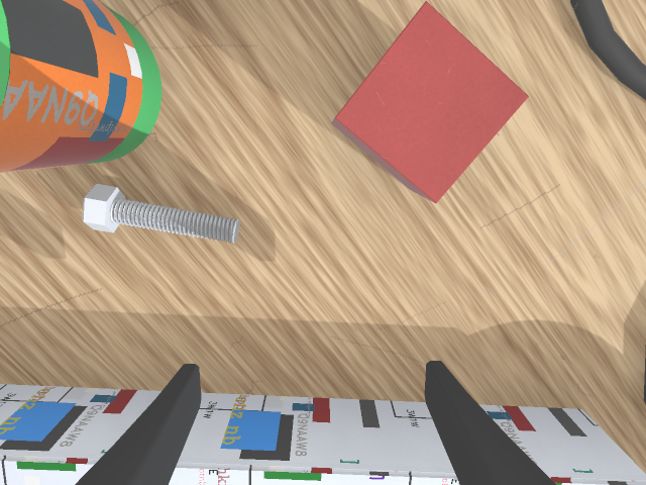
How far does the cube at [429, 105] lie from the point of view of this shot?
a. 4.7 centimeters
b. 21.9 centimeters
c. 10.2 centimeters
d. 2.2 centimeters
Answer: c
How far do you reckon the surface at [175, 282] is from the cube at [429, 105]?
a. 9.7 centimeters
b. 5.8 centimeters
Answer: a
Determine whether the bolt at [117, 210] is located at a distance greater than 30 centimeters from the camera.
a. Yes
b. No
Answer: b
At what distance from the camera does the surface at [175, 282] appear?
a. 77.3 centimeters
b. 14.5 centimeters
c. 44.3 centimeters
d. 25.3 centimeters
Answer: b
